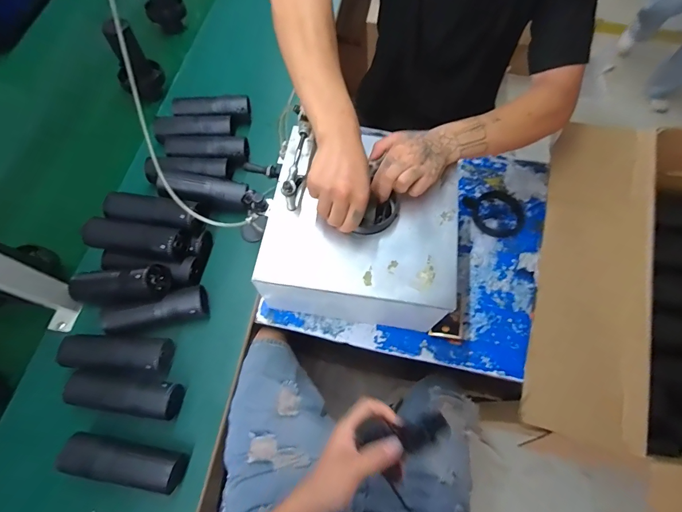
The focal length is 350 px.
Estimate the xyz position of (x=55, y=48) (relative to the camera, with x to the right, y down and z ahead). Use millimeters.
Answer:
(-766, -557, 952)

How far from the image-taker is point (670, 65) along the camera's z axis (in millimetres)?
1692

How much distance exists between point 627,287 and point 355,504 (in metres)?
0.599

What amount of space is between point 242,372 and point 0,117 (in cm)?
91.8

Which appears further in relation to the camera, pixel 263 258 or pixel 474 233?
pixel 474 233

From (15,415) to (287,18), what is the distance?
0.749 m

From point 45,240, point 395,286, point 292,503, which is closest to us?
point 292,503

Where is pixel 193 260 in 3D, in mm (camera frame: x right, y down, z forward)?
(-262, 9, 629)

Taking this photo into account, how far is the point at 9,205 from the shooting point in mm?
852

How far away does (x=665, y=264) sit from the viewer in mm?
870

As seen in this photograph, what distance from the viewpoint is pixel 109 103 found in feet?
2.999

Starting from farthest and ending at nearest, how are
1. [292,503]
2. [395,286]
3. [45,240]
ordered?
[45,240]
[395,286]
[292,503]

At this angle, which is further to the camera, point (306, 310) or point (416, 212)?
point (306, 310)

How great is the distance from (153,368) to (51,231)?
68.5cm

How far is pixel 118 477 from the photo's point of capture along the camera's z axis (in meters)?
0.507

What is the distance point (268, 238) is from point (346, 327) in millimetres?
228

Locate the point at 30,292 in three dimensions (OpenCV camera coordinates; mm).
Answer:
(-497, 58, 568)

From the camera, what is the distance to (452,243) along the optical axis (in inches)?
21.78

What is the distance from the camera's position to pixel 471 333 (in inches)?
25.86

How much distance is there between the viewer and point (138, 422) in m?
0.567

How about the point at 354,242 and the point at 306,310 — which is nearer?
the point at 354,242

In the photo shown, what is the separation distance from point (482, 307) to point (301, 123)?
0.470m

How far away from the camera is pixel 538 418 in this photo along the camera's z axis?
0.747 metres
